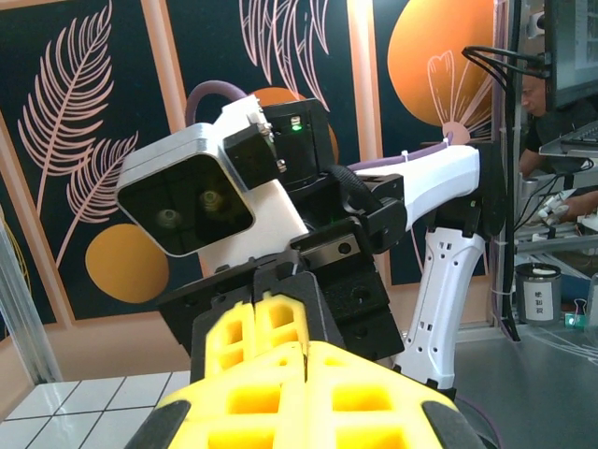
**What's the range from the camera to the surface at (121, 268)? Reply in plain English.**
Along the camera's viewing axis, the surface at (121, 268) is 78.2 cm out.

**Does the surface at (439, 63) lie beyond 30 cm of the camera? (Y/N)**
Y.

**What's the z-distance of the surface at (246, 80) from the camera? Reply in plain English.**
The surface at (246, 80) appears at a camera distance of 66.4 cm.

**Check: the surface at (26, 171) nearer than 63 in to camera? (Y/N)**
Y.

